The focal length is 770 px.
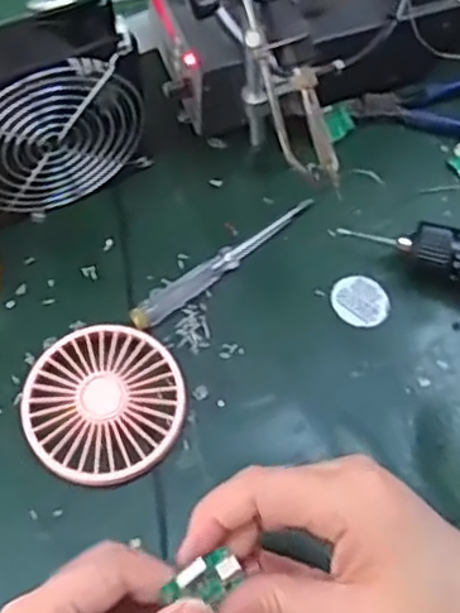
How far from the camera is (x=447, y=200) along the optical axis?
50.1cm

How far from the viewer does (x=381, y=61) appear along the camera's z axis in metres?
0.53

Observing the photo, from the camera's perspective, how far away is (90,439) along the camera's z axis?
1.371 ft

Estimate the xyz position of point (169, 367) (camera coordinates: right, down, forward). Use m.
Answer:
(-0.034, 0.034, 0.440)

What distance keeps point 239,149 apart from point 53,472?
0.24 m

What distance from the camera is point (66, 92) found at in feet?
1.41

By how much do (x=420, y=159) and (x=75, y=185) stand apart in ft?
0.75

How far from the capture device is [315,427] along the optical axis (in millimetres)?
438

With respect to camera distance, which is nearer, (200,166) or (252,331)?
(252,331)

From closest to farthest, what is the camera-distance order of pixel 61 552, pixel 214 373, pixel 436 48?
pixel 61 552 < pixel 214 373 < pixel 436 48

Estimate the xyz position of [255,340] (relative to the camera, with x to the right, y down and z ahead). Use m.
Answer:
(0.015, 0.020, 0.460)

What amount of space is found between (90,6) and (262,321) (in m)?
0.21

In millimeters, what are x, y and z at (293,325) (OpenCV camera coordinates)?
(38, 11, 463)

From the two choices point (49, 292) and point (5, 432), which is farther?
point (49, 292)

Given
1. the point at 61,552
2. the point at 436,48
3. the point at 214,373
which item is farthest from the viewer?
the point at 436,48

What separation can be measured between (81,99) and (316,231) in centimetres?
16.8

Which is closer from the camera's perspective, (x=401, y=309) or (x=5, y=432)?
(x=5, y=432)

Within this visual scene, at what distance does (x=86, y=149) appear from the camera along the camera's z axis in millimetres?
458

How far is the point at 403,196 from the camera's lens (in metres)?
0.50

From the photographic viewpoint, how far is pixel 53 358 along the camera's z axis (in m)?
0.44

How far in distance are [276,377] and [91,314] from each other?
0.382ft

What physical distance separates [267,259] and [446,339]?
116 mm

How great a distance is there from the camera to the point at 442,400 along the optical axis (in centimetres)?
45.0
